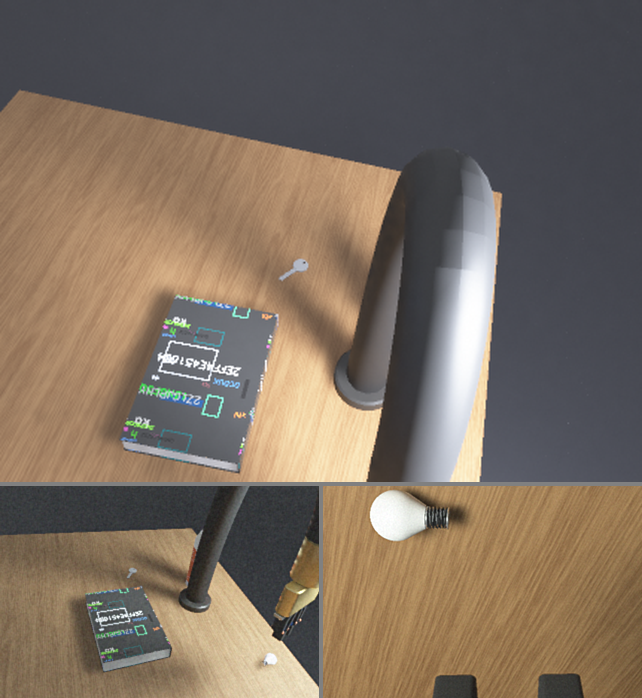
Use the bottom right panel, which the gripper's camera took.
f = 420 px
Estimate how far the bulb seen at 405,516 sits to the left or right of the gripper tips. In millimetres, please. A rough figure will do.
49 mm to the left.
Still short of the bulb seen at 405,516 after the jaws advance 300 mm straight ahead?
No.
